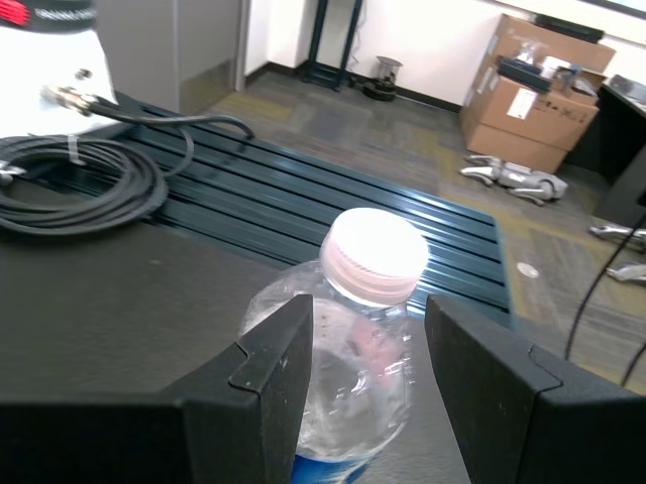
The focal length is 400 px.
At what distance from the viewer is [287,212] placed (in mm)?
469

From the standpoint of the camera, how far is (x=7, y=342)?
260 millimetres

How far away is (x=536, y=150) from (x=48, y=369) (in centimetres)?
325.5

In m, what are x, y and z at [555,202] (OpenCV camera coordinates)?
(1.571, -0.288, 2.758)

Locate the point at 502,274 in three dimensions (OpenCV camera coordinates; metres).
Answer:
(0.202, 0.038, 0.470)

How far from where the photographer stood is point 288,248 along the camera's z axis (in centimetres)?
41.5

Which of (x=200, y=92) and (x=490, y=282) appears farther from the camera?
(x=200, y=92)

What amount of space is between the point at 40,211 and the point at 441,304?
14.65 inches

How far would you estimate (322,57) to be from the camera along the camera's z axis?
11.159ft

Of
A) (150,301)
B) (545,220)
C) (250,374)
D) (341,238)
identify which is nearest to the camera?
(250,374)

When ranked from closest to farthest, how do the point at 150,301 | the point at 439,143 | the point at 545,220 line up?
the point at 150,301
the point at 545,220
the point at 439,143

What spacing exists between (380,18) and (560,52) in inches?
55.05

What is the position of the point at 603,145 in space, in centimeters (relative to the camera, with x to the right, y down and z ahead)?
(212.8, -76.7, 306.9)

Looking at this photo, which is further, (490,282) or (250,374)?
(490,282)

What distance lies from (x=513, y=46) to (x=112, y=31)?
2.619 meters

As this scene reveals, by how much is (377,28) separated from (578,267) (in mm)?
2422

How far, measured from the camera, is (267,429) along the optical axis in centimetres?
6.0

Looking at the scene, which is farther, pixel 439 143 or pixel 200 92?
pixel 439 143

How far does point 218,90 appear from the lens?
2716mm

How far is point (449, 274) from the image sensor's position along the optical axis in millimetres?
450

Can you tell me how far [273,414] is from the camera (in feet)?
0.205

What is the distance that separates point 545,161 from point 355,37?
1842mm

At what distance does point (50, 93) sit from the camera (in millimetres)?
440
